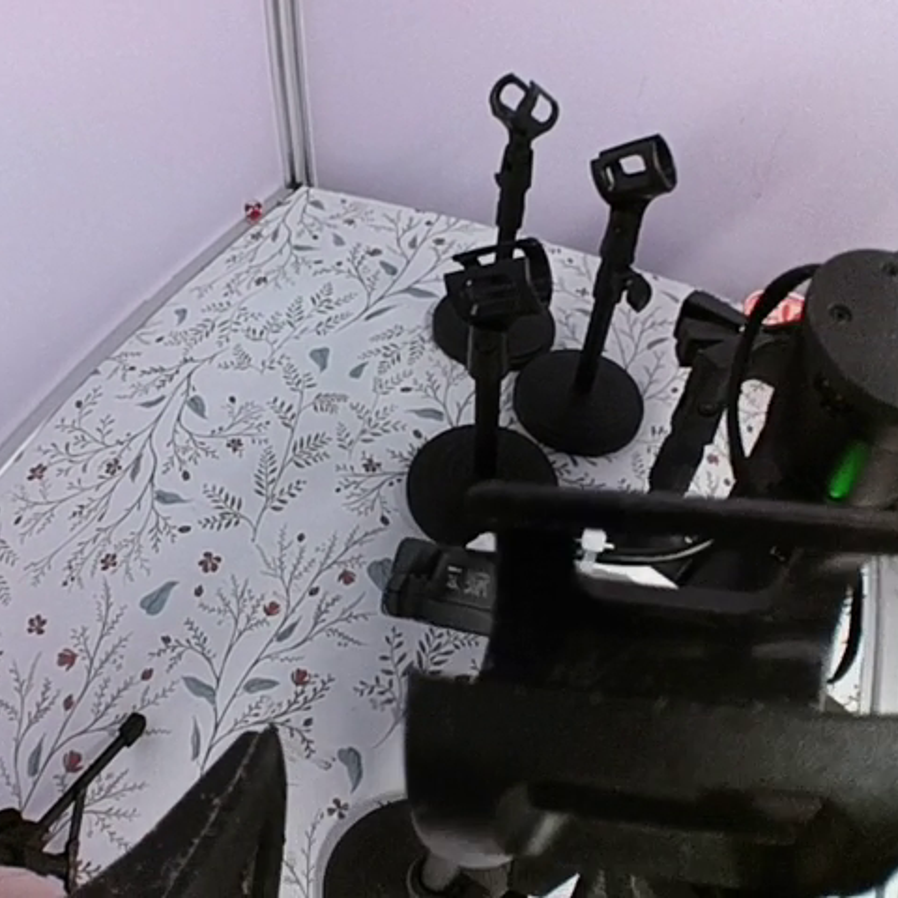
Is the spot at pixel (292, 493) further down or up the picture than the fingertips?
up
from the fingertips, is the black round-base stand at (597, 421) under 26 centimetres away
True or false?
false
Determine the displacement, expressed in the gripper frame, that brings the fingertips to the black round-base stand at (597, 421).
right by 12.7 centimetres, down by 11.8 centimetres and forward by 40.4 centimetres
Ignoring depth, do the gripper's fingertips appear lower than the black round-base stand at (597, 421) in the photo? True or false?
true
